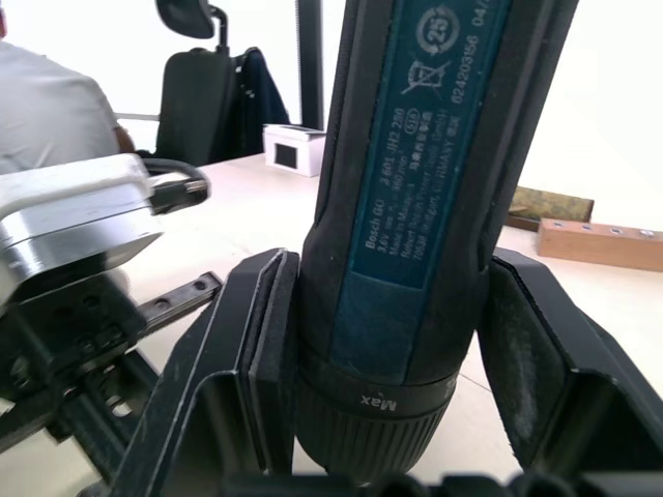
[request] How far into the scene is the spot at (338, 293), counting from the camera? (Unit: inches)
[reply] 2.8 inches.
[request] Between the spot at (346, 274) and the spot at (200, 290), what's closest to the camera?
[reply] The spot at (346, 274).
[request] How far into the scene is the spot at (247, 343), counting from the camera? (Unit: inches)
[reply] 2.4 inches.
[request] Can you measure the spot at (200, 290) to the spot at (346, 274)? (Unit: inches)
[reply] 5.5 inches.
